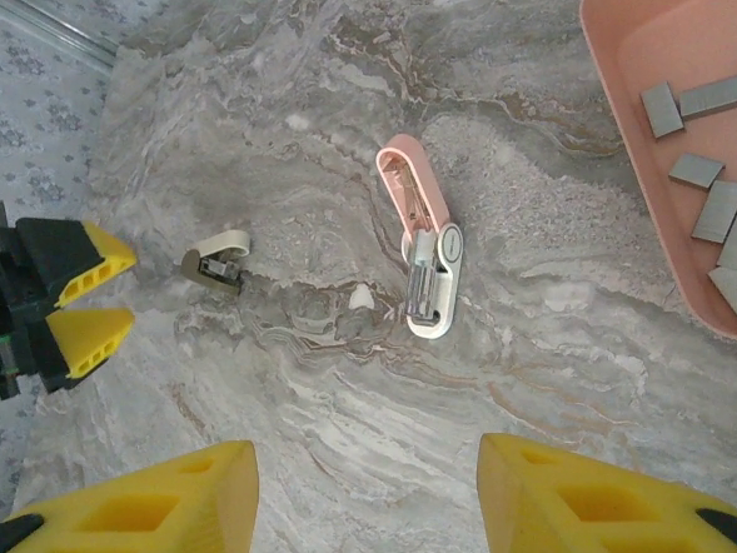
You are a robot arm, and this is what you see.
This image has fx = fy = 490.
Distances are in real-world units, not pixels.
* **Distance (pixel (426, 454), pixel (155, 300)):** 34 centimeters
* **pixel (386, 25) distance from pixel (526, 350):** 27 centimeters
* **depth offset pixel (155, 300) relative to pixel (526, 350):** 24 centimeters
